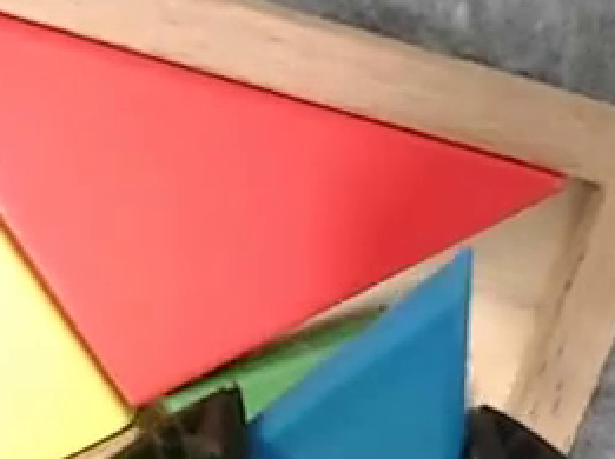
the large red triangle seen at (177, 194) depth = 5.9 inches
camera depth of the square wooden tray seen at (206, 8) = 5.5 inches
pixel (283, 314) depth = 6.1 inches
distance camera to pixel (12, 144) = 5.9 inches
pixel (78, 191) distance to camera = 5.9 inches
